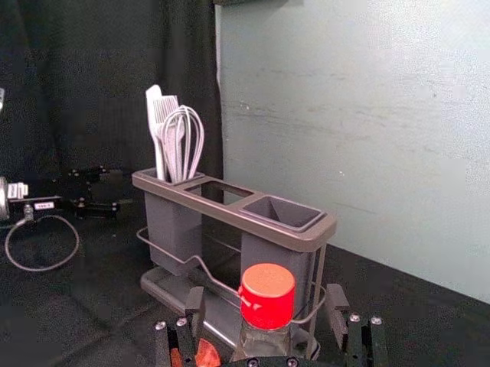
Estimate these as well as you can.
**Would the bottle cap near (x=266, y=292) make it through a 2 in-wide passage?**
yes

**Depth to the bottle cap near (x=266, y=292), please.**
Looks like 15.1 cm.

